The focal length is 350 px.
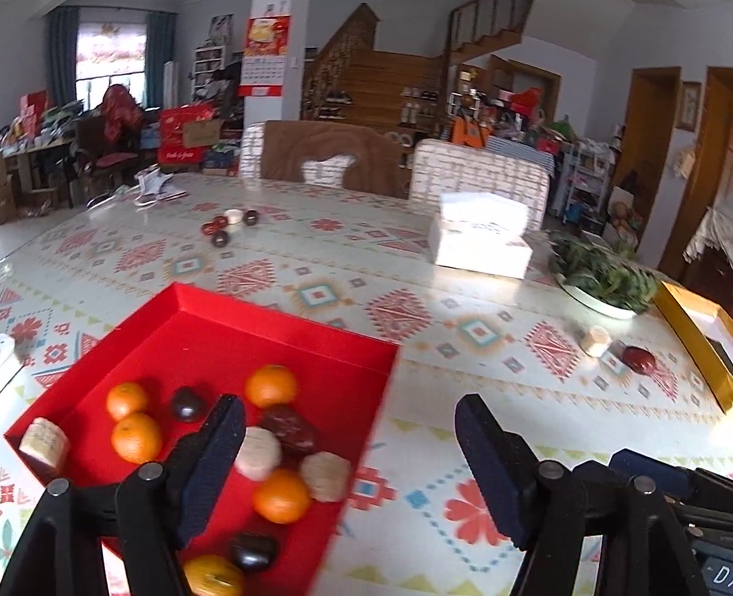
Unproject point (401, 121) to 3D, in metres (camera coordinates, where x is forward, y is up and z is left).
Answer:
(3.251, 1.802, -0.374)

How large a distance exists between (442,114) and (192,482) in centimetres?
311.5

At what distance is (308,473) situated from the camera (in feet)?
0.626

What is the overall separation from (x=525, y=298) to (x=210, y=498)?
0.458m

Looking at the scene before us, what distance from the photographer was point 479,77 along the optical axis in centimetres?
259.9

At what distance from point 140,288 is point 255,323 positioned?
0.589 ft

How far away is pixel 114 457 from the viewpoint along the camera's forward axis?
0.594ft

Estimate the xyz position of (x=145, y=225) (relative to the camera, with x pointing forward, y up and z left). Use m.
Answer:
(0.515, 0.129, 0.383)

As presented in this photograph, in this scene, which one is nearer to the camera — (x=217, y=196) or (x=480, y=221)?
(x=480, y=221)

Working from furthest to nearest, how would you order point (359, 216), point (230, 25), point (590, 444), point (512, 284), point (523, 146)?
point (230, 25), point (523, 146), point (359, 216), point (512, 284), point (590, 444)

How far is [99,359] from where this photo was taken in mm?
230

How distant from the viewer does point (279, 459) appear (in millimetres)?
190

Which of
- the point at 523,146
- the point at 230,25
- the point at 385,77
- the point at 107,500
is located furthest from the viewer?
the point at 230,25

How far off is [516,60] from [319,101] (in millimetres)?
2779

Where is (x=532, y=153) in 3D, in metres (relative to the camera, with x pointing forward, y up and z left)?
(2.505, 1.196, -1.384)

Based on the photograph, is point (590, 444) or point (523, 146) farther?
point (523, 146)

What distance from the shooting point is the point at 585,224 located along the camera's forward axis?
10.877ft

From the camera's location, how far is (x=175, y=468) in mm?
70

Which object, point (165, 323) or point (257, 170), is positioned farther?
point (257, 170)

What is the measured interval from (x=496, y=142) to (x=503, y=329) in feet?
8.857

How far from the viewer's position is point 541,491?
6.6cm

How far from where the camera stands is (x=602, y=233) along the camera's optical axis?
315.3cm

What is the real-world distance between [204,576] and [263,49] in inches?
111.79
